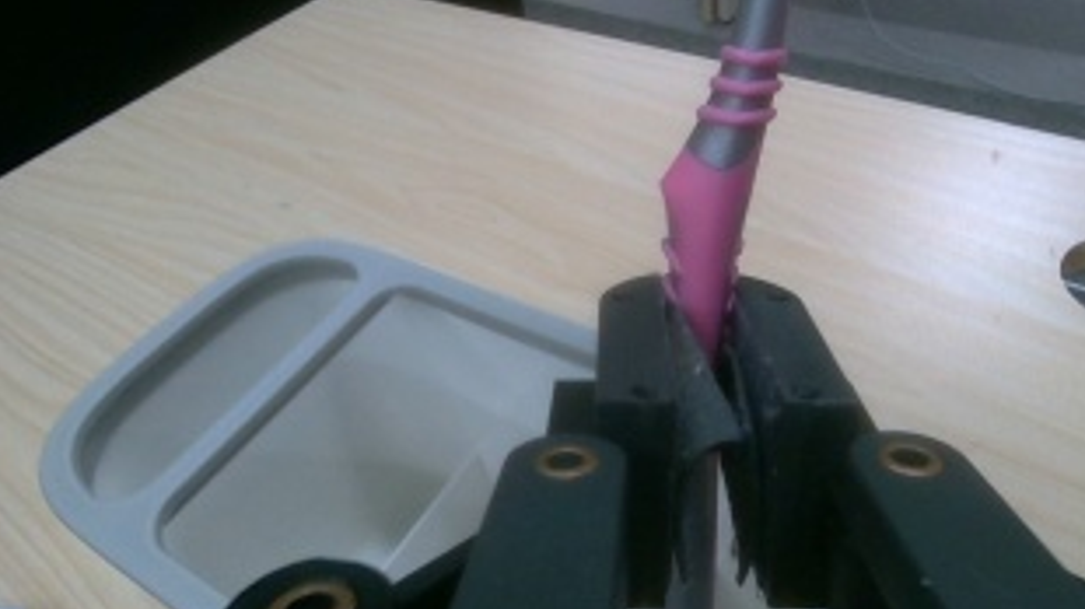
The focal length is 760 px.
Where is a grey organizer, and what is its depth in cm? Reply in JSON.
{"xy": [295, 432], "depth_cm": 15.6}
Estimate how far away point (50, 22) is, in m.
0.784
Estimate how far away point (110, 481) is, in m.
0.144
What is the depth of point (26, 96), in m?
0.783
